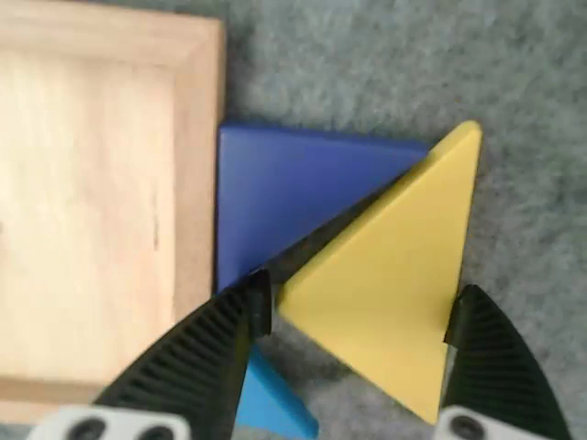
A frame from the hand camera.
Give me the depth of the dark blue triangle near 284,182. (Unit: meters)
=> 0.109
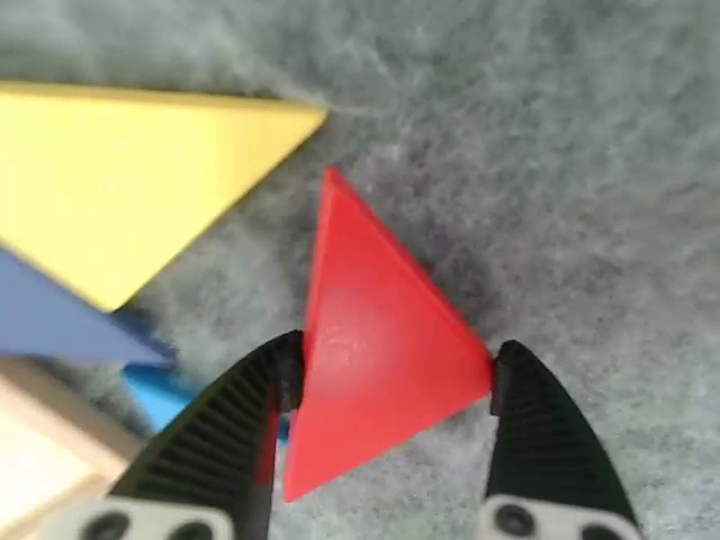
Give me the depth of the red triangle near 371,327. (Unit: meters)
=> 0.113
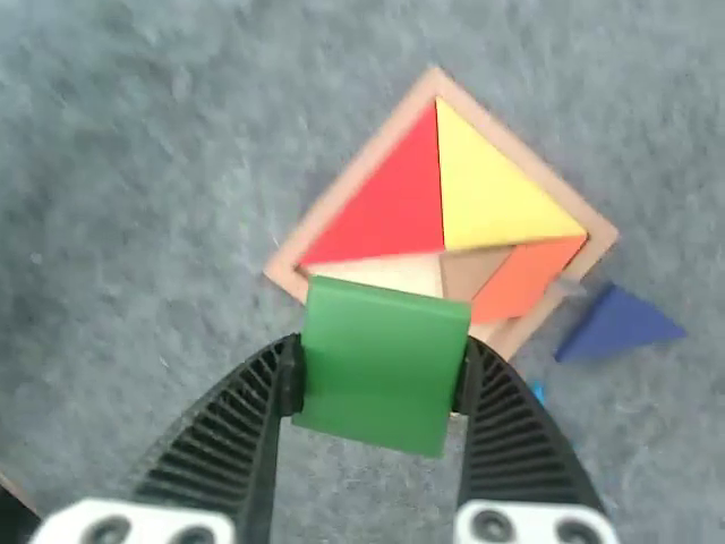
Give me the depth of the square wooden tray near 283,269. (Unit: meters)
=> 0.249
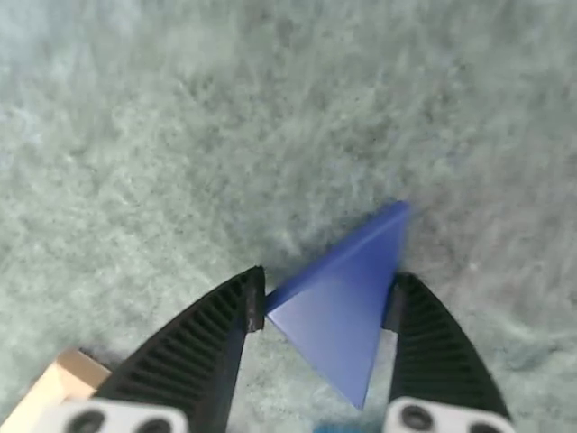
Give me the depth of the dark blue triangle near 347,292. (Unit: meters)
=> 0.132
